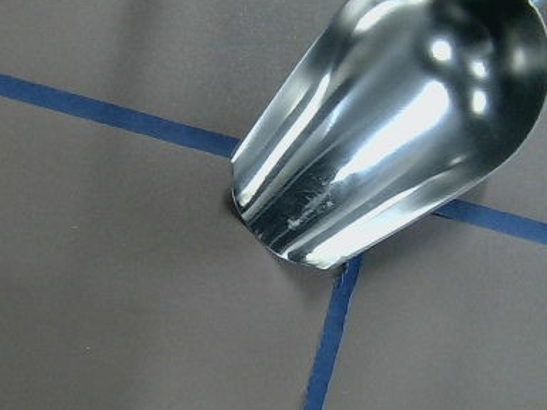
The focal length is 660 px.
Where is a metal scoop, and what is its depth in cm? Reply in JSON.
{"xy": [419, 90], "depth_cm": 30.1}
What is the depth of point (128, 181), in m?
0.319
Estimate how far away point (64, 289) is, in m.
0.320
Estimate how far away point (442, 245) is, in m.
0.327
